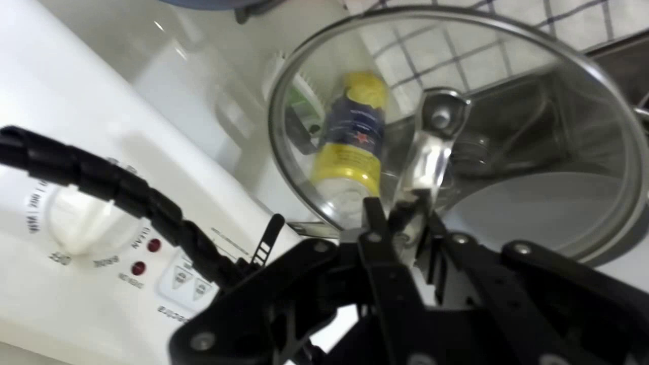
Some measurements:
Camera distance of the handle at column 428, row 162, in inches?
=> 5 inches
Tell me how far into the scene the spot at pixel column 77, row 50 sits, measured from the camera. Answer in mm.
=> 240 millimeters
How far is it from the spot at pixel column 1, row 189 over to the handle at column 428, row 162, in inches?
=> 9 inches
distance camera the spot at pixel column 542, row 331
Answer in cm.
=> 8 centimeters
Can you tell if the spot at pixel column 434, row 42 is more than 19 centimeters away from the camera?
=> Yes
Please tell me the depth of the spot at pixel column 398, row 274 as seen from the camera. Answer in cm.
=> 10 centimeters
